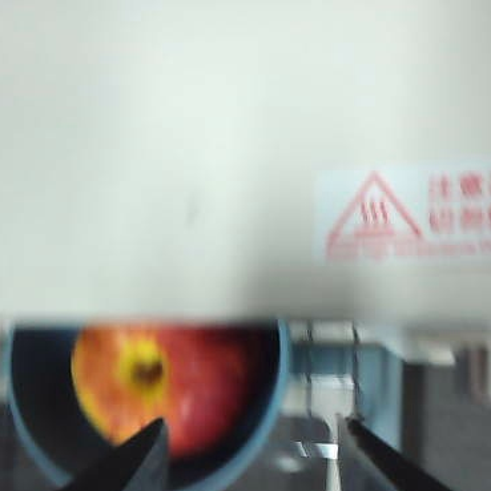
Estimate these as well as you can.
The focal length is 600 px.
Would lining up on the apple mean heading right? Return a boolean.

False

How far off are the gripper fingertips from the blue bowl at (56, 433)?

Approx. 129 millimeters.

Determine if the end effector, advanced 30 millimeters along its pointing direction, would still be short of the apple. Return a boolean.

True

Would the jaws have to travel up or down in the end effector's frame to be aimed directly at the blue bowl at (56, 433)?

Down.

